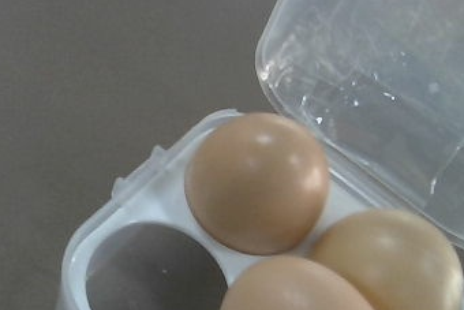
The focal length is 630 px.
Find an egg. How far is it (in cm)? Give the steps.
Pixel: (257, 175)
Edges: (210, 232), (310, 132)
Span in the image = sqrt((310 - 210)^2 + (232 - 132)^2) = 141 px
Physical span: about 4.2 cm
Distance = focal length * physical span / span in the image = 630 * 4.2 / 141 = 18.8 cm
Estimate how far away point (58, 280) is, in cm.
20.6
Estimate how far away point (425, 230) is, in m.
0.173
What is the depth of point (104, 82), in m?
0.261
